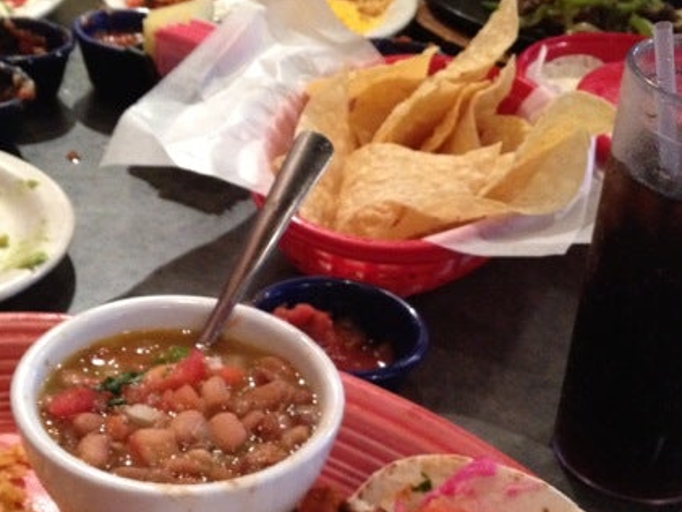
> Of the two, the white bowl with soup at pixel <174, 425> and the basket of tortilla chips at pixel <433, 161>, which one is farther back?
basket of tortilla chips
> Of the two, the surface at <154, 130> and the white ceramic bowl at pixel <174, 506>, which one is farther back?
surface at <154, 130>
> Of the two, the surface at <371, 428> and the surface at <517, 106>, which one is farther back?
surface at <517, 106>
> Q: distance between the white ceramic bowl at pixel <174, 506> and the basket of tortilla chips at pixel <433, 161>? (in inches) Leave out the unit.
10.6
> Depth to the surface at <426, 258>, please. (in inches) Leave out the unit.
25.4
> Estimate how far the surface at <371, 428> lies from the white bowl with soup at pixel <174, 425> in the physical scene. (in inches) Leave out the unit.
3.9
